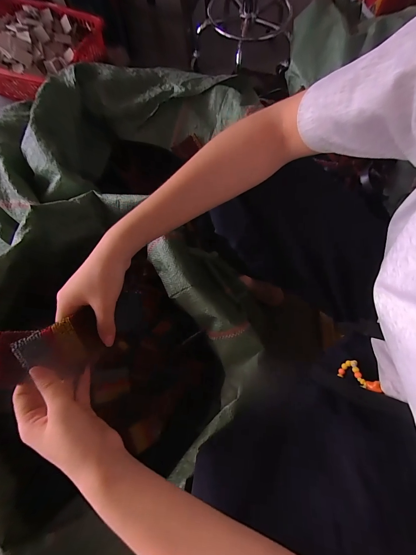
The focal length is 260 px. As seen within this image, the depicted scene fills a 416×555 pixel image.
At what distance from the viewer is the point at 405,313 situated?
0.242 metres

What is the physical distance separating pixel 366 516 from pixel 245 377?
0.678 feet

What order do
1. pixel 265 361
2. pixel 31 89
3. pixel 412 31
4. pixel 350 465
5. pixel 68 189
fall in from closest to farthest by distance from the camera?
1. pixel 412 31
2. pixel 350 465
3. pixel 265 361
4. pixel 68 189
5. pixel 31 89

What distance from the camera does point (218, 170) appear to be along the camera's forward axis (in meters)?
0.277

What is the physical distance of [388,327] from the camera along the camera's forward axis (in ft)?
0.838

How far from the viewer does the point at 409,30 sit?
0.576 feet

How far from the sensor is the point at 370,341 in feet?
1.215

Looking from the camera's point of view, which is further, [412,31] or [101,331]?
[101,331]

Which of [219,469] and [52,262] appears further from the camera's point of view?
[52,262]

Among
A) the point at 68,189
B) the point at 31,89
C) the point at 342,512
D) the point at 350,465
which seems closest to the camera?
the point at 342,512

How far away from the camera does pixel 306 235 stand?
0.362 metres

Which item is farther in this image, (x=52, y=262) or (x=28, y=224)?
(x=52, y=262)

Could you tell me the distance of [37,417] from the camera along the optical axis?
0.248m

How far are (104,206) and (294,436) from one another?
54.6cm

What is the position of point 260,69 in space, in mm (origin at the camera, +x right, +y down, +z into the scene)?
(208, -821, 1011)

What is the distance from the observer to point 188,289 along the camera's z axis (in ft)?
1.495

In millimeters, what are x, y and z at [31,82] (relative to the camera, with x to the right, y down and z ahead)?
(-594, -659, 862)

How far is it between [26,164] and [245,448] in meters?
0.734

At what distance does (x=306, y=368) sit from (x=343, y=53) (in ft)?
3.307

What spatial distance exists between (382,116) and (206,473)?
39.5cm

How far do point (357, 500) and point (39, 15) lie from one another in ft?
5.237

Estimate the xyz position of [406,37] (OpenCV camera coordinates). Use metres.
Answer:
(0.137, -0.166, 0.176)

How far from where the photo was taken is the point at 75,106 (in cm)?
68.6
